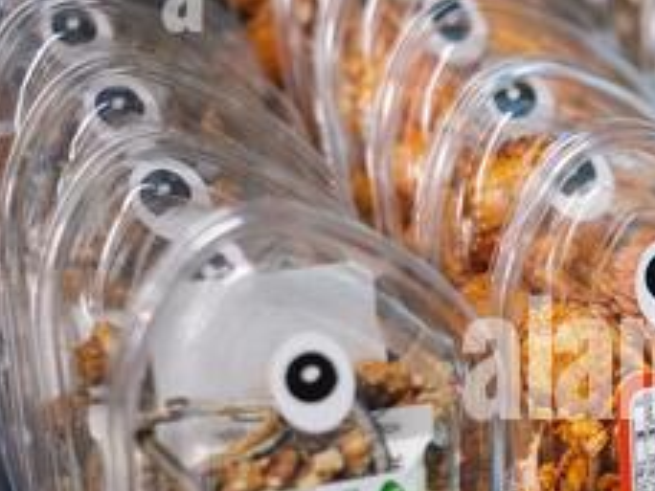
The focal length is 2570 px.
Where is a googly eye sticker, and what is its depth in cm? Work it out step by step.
Position in the image: (311, 383)
Edges: (300, 334), (323, 432)
Span in pixels = √((323 - 300)² + (432 - 334)²) = 101 px
True span ≈ 2.4 cm
Depth = focal length · true span / span in pixels = 2570 · 2.4 / 101 = 61.1 cm
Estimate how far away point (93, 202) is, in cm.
66.2
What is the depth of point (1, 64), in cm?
72.9
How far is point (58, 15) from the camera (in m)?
0.743
